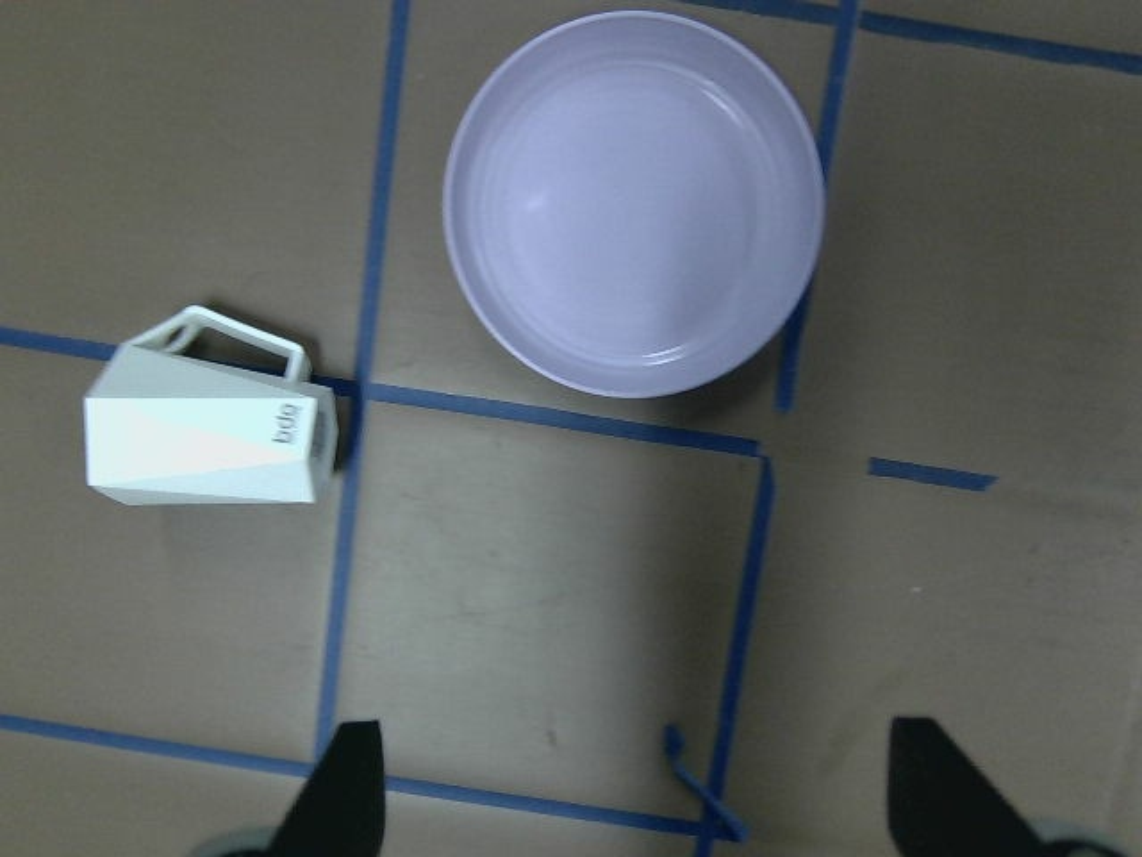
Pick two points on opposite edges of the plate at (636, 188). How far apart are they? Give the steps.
True span: about 20.6 cm
Opposite edges: (443, 204), (823, 204)
Span in pixels = 823 - 443 = 380 px
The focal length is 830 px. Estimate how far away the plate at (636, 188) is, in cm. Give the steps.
Depth = focal length * true span / span in pixels = 830 * 20.6 / 380 = 45.0 cm
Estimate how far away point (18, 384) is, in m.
0.484
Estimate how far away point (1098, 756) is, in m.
0.502
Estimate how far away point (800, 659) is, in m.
0.497
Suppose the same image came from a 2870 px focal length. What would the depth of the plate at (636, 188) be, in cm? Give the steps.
Depth = focal length * true span / span in pixels = 2870 * 20.6 / 380 = 155.6 cm
